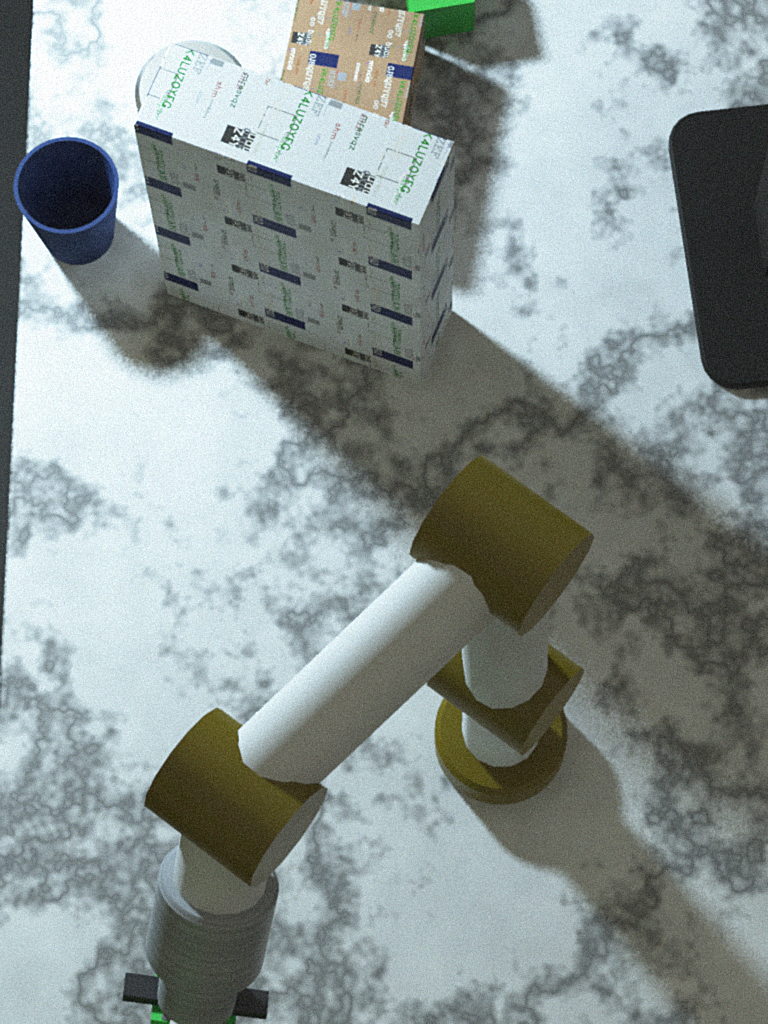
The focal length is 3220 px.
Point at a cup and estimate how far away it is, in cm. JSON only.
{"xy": [69, 197], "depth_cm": 238.0}
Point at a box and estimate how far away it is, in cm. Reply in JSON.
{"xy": [299, 212], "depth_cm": 212.2}
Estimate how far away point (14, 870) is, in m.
2.231
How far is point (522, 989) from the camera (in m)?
2.200
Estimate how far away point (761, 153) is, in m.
2.384
